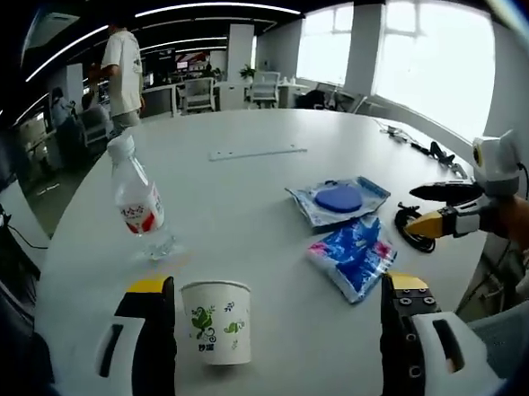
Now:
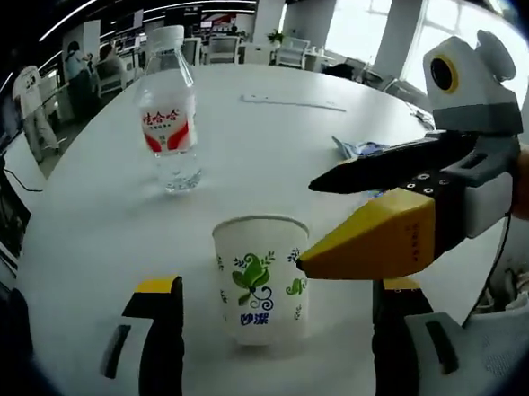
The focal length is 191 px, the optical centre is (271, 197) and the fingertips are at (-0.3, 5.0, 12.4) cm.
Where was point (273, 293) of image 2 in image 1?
[215, 332]
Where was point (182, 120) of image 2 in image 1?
[147, 212]
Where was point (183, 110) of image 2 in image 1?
[146, 205]
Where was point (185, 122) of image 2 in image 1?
[150, 213]
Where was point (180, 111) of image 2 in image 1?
[145, 206]
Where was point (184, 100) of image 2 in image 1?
[145, 198]
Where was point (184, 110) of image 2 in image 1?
[147, 205]
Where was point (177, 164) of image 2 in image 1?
[152, 237]
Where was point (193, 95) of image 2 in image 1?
[152, 189]
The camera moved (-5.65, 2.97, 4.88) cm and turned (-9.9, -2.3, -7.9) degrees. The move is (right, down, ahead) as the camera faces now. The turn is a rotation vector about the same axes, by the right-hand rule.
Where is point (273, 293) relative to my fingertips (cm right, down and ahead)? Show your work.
In image 1: (215, 332)
Lens distortion: too large to triangulate
Depth ≈ 9.7 cm
Right of the camera ≈ 0.1 cm
Down from the camera ≈ 5.4 cm
From the fingertips = (right, down, depth) − fingertips = (0.1, 5.4, 9.7) − (-0.3, 5.0, 12.4) = (0.4, 0.4, -2.7) cm
Is that point where the fingertips would close? maybe
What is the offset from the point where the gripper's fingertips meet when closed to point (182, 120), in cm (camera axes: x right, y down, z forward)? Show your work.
In image 1: (147, 212)
Lens distortion: too large to triangulate
Depth ≈ 13.8 cm
Right of the camera ≈ -7.5 cm
Down from the camera ≈ -6.4 cm
From the fingertips = (right, down, depth) − fingertips = (-7.5, -6.4, 13.8) − (-0.3, 5.0, 12.4) = (-7.2, -11.4, 1.4) cm
Is that point where the fingertips would close? no
